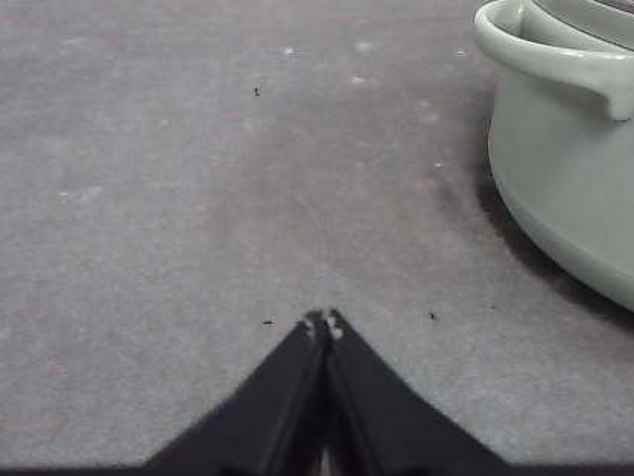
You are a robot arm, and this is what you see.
whats closer to the camera point [240, 327] or point [90, 17]
Format: JSON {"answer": "point [240, 327]"}
Give the depth of point [128, 40] relative to the camera. (Unit: cm) A rough figure will do. Format: JSON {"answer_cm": 60}
What is the depth value of point [114, 123] in cm? A rough figure will do. Format: JSON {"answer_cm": 47}
I want to know how far point [592, 64] is from the camera. (Unit: cm) A rough figure will do. Format: JSON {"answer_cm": 23}
For this image, determine the depth of point [280, 272]. (Unit: cm) A rough figure will do. Format: JSON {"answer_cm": 33}
